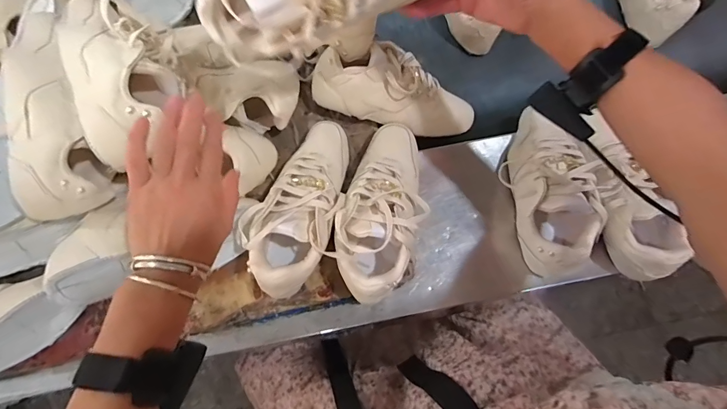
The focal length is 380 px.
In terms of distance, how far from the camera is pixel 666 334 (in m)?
1.223

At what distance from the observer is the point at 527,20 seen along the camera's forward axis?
358mm

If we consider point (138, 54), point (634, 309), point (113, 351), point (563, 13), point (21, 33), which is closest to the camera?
point (113, 351)

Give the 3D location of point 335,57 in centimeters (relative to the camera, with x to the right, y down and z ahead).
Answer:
(-3.9, -20.6, 53.7)

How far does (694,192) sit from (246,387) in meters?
0.701

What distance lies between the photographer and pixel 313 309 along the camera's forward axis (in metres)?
0.528

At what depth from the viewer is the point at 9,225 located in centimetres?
46.1

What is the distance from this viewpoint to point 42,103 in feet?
1.410

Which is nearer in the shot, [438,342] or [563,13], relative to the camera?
[563,13]

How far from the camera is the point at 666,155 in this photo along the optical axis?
0.320 meters

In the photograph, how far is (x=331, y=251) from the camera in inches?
18.99

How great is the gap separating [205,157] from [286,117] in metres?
0.240

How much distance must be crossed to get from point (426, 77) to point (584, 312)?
1.165 m

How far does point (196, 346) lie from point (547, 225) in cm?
48.7

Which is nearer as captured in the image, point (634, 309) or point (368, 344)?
point (368, 344)

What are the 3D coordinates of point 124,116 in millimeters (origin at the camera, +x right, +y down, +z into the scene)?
(-256, -95, 409)

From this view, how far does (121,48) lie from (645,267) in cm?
68.5

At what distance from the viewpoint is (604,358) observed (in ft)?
4.455

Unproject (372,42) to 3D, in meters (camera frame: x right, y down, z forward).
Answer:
(0.012, -0.233, 0.552)

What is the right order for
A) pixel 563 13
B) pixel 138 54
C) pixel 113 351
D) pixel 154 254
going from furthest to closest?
1. pixel 138 54
2. pixel 563 13
3. pixel 154 254
4. pixel 113 351

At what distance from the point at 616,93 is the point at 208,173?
0.364 meters

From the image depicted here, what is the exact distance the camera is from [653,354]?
1273mm
